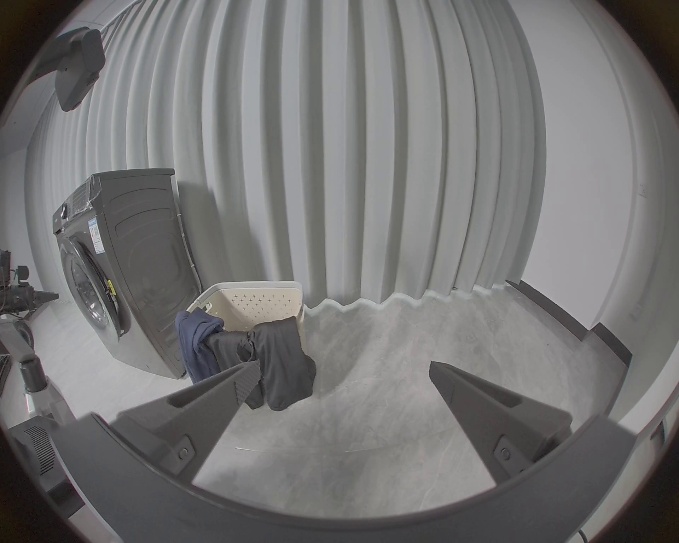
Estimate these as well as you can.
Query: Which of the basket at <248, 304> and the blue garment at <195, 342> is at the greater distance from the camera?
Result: The basket.
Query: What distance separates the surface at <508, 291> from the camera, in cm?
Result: Around 117.1 cm.
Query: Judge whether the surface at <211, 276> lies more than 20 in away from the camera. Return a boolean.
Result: True
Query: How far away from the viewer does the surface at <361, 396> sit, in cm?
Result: Around 59.1 cm.
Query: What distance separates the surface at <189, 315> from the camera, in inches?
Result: Around 17.3 in.
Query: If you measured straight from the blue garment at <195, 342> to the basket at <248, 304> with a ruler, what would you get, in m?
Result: Around 0.297 m.
